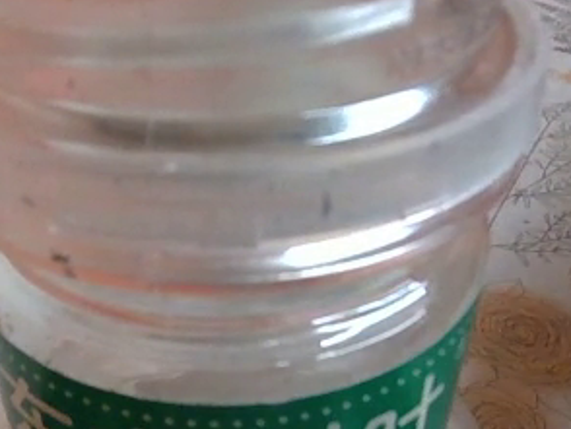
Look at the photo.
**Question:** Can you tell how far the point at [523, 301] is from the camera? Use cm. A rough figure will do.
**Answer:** The depth is 26 centimetres.

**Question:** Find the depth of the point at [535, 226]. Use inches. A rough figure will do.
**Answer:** Close to 12 inches.

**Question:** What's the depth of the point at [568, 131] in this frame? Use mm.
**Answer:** Depth: 365 millimetres.

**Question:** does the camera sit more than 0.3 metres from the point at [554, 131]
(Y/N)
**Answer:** Y

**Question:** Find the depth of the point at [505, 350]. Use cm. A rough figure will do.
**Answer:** Close to 24 centimetres.

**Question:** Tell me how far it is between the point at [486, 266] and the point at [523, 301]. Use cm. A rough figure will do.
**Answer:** Just about 2 centimetres.

